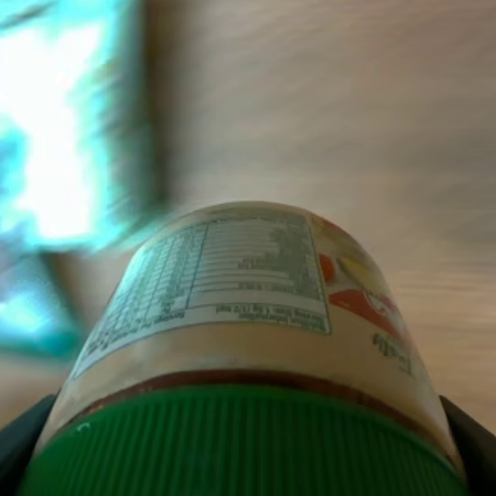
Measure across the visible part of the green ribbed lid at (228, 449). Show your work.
Real size ≈ 5.1 cm
Edges: (44, 449), (434, 449)
Size in pixels = 434 - 44 = 390 px
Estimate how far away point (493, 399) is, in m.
0.23
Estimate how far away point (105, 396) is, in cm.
6.5
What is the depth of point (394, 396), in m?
0.07
